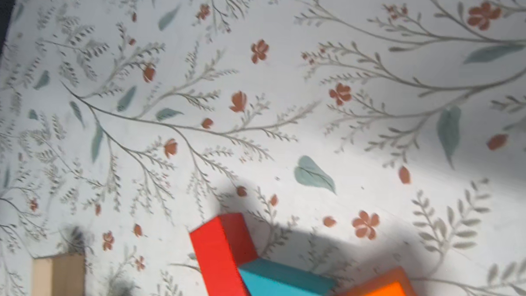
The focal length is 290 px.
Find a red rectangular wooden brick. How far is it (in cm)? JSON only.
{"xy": [224, 249], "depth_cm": 18.7}
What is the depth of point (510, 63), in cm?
16.1
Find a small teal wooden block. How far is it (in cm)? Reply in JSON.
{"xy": [285, 289], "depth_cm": 16.8}
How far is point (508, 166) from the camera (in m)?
0.156
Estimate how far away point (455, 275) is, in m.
0.160
